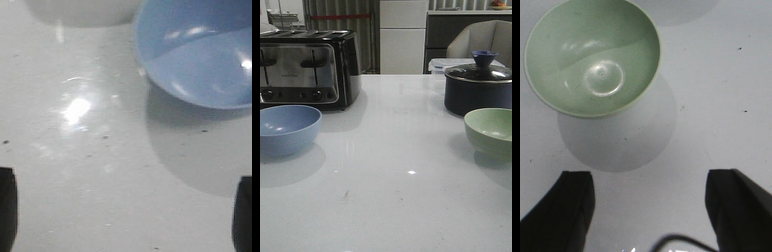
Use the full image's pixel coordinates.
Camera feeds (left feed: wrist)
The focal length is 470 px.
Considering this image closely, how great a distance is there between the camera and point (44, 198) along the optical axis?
352 millimetres

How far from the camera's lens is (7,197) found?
0.341 feet

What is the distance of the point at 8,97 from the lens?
39.6 cm

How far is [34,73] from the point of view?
40.7 cm

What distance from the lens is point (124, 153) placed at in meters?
0.37

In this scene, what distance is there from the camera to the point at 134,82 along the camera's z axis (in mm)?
398

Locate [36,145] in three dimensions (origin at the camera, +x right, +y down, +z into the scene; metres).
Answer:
(-0.071, 0.016, 0.373)

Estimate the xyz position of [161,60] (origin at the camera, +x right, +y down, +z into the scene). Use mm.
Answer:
(30, -56, 396)

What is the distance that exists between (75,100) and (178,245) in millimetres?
144

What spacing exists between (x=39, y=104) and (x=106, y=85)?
5.9 cm

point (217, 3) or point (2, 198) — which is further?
point (217, 3)

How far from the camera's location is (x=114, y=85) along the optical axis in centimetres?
39.7

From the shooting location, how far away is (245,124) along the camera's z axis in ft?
1.22

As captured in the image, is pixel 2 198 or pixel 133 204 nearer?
pixel 2 198

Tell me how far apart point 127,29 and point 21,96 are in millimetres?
115

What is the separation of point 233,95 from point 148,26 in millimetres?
91

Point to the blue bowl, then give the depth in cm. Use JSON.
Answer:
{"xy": [223, 36], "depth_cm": 40.3}

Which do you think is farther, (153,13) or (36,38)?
(36,38)
